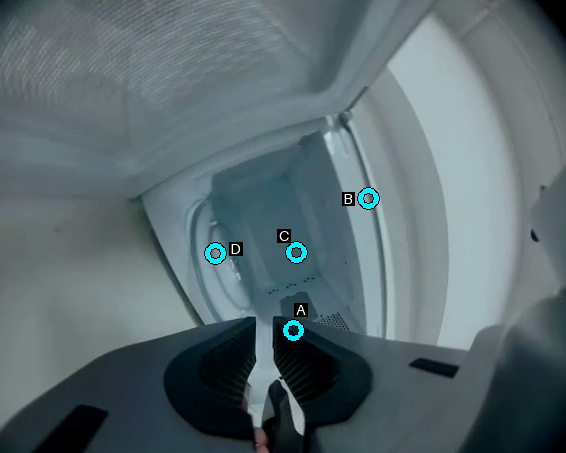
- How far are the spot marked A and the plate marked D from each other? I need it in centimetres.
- roughly 20.2cm
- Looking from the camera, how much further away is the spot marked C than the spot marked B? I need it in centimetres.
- About 25.4cm further away.
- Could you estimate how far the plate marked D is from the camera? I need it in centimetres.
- The plate marked D sits about 23.1cm away.
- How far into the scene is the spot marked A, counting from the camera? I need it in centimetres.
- The camera is 6.3cm from the spot marked A.
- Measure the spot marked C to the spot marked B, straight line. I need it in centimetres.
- Looks like 27.9cm.
